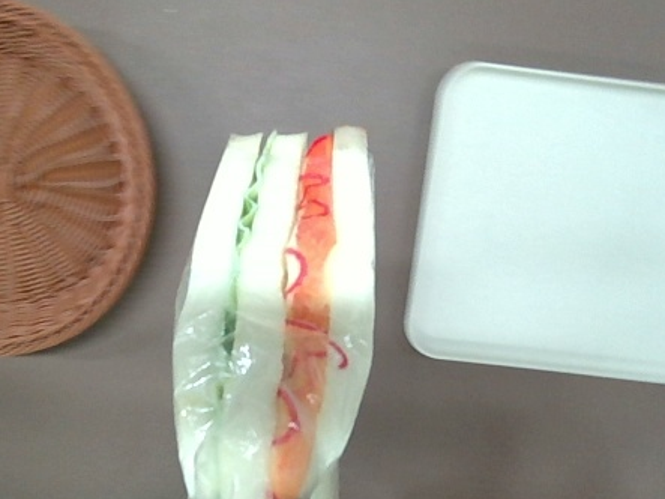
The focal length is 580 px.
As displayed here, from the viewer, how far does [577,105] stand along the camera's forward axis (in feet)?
1.761

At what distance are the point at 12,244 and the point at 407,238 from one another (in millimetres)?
359

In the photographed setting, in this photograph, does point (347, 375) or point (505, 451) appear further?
point (505, 451)

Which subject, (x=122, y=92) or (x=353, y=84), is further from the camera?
(x=353, y=84)

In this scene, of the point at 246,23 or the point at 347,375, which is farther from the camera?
the point at 246,23

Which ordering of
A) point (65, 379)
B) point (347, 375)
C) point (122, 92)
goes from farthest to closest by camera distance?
1. point (65, 379)
2. point (122, 92)
3. point (347, 375)

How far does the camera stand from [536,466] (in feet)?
1.881

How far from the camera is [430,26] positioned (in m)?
0.525

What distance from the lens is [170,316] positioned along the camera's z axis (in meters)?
0.542

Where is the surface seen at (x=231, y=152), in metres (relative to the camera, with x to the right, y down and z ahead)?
(-0.036, -0.034, 0.206)

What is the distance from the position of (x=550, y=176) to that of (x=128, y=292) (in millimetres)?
402

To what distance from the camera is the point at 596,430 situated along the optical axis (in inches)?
22.51

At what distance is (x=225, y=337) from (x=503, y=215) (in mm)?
437

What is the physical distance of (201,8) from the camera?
51.4cm

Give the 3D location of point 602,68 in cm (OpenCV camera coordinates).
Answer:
(23.7, -15.8, 53.5)

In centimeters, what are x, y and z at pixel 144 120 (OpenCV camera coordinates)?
(-16.8, -11.4, 52.1)

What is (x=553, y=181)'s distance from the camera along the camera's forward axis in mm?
542

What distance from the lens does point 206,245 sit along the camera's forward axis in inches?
6.70

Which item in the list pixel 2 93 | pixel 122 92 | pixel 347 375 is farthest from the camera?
pixel 2 93

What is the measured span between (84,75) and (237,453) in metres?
0.432

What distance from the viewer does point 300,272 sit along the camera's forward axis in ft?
0.543

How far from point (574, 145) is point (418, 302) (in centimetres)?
19.8

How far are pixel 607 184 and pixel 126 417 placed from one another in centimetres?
50.2
